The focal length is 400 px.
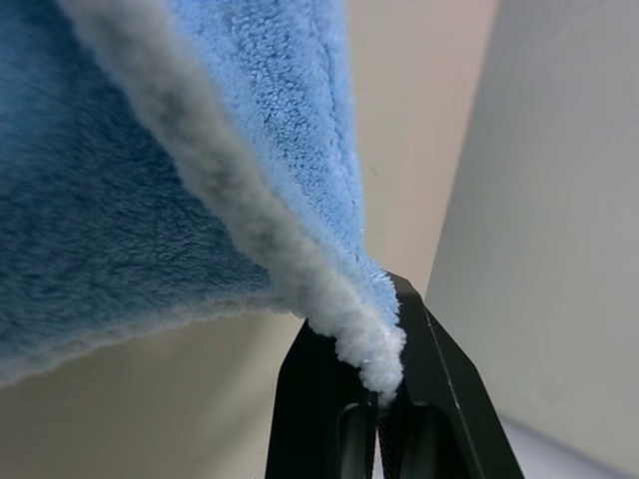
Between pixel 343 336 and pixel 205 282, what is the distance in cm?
2.6

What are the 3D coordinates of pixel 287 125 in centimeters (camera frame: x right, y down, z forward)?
(-0.6, -2.4, 8.4)

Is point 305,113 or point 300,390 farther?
point 305,113

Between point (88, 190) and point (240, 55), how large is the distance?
0.04 meters

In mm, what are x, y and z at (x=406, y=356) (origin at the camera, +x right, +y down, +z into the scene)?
(15, 19, 63)

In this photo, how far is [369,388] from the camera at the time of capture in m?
0.06

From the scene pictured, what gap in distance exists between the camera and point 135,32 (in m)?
0.06

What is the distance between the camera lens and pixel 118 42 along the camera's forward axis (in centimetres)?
6.4

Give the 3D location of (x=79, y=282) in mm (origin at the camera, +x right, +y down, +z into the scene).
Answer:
(-37, 7, 62)

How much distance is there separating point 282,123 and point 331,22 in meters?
0.03

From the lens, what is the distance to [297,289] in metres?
0.07

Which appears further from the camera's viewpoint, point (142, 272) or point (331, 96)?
point (331, 96)

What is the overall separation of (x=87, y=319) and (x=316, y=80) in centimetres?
6.6

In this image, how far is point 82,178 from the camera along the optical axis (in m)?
0.06

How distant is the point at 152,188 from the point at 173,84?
0.060 ft

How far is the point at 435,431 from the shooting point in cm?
6.0

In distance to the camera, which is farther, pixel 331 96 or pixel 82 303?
pixel 331 96

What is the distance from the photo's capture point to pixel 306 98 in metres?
0.09

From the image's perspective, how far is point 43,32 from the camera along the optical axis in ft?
0.20

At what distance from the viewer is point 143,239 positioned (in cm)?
6.5
